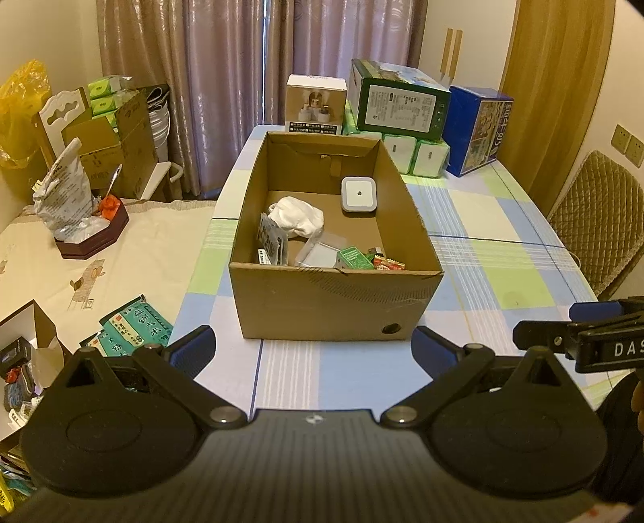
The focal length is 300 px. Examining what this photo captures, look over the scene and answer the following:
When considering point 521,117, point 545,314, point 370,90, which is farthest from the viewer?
point 521,117

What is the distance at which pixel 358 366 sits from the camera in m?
0.344

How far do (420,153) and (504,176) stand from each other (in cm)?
35.5

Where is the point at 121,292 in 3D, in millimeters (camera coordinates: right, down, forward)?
(-535, 104, 708)

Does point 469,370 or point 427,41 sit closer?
point 469,370

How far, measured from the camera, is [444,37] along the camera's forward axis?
98.5cm

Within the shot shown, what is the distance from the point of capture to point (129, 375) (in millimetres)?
77

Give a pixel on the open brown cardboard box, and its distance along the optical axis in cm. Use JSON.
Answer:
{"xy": [336, 297], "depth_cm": 30.2}

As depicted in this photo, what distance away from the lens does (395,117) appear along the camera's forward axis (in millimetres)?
598

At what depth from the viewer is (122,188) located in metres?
1.003

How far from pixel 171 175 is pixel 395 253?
1.623 m

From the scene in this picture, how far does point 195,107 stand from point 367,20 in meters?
1.068

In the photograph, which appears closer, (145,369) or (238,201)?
(145,369)

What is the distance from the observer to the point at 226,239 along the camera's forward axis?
19.34 inches

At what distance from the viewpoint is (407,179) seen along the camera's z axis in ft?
2.226

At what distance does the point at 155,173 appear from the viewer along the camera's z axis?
127.1 cm

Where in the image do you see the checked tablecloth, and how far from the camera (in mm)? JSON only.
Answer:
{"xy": [483, 257], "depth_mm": 505}

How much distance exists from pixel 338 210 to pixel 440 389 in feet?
1.679

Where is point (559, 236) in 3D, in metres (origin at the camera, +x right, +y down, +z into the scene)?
(0.987, -0.075, 0.912)
